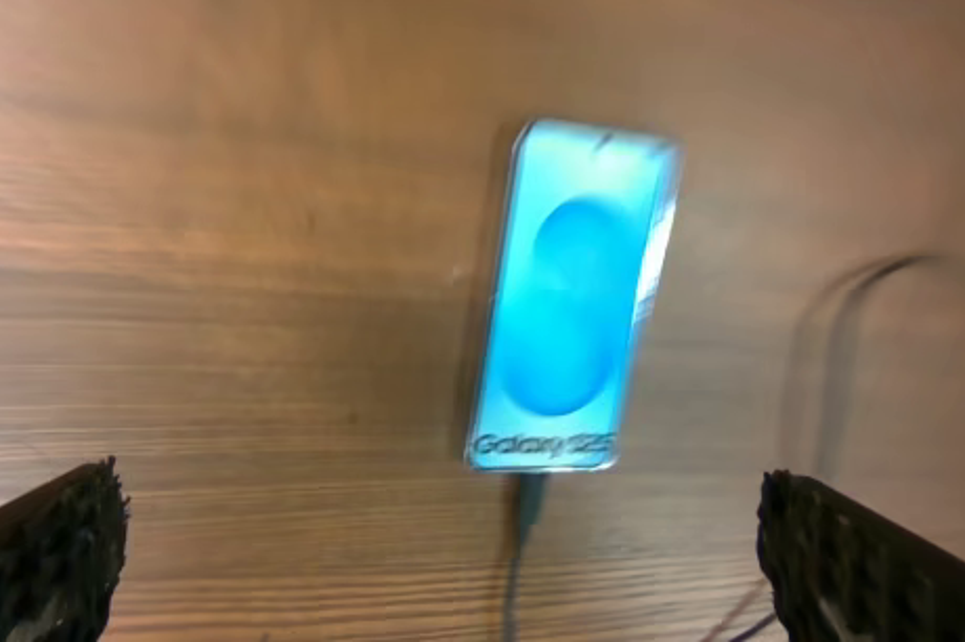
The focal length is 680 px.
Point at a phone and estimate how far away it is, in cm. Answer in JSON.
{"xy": [590, 208], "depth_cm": 28.0}
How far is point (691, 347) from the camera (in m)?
0.323
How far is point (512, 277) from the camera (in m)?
0.277
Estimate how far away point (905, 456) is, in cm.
39.2
